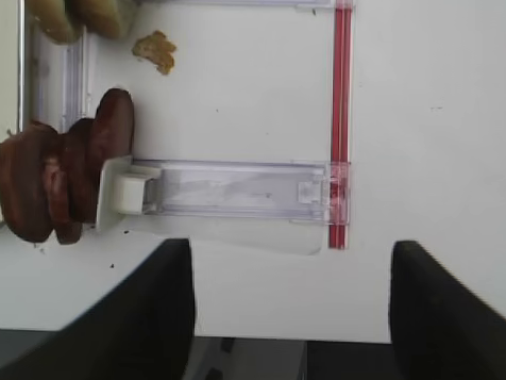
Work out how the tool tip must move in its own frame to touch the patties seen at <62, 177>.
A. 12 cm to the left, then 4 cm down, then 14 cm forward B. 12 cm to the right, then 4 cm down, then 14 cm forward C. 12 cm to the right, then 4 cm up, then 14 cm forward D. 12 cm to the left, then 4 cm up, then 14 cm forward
A

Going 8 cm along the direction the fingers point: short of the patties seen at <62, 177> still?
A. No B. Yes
B

